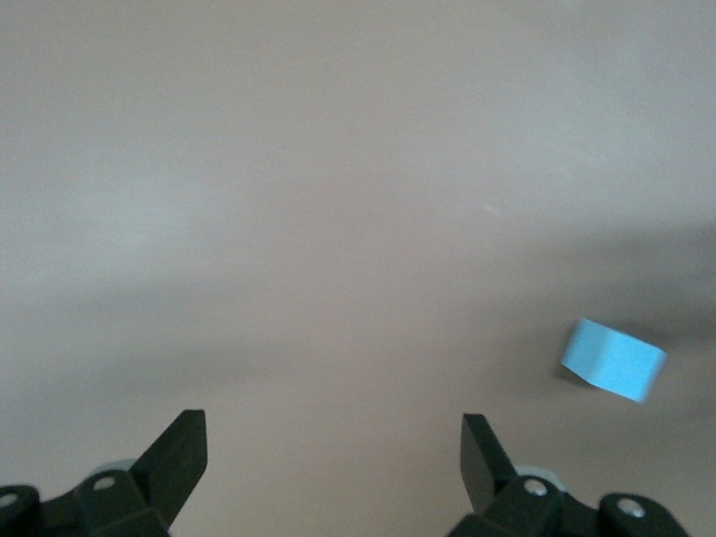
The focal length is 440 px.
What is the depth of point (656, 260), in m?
0.487
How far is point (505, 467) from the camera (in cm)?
11.6
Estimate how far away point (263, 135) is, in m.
0.476
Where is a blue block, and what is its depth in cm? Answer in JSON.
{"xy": [610, 358], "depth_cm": 45.4}
